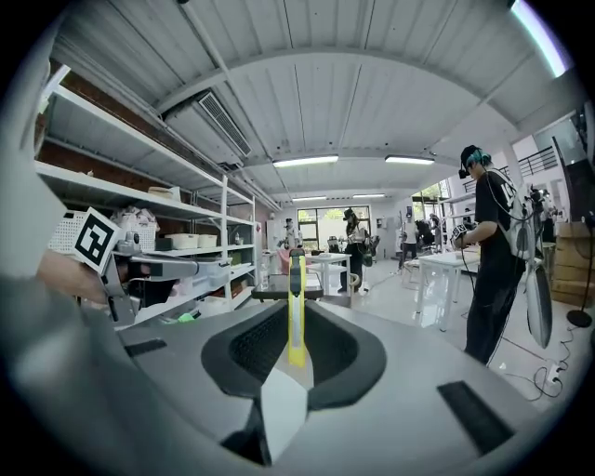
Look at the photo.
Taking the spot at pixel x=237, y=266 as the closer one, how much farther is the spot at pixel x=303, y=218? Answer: Around 262 cm, I think.
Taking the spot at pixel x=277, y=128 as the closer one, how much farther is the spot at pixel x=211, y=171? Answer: Around 31 cm, I think.
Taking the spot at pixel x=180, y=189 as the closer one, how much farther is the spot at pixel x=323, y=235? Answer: Around 335 cm, I think.
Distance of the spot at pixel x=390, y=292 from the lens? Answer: Looks like 235 cm.
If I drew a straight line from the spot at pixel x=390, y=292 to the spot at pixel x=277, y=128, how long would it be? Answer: 360 cm or so.
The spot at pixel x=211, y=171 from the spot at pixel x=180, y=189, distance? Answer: Roughly 94 cm in a straight line.
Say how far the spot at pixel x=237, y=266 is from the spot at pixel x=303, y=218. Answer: Somewhere around 312 cm.
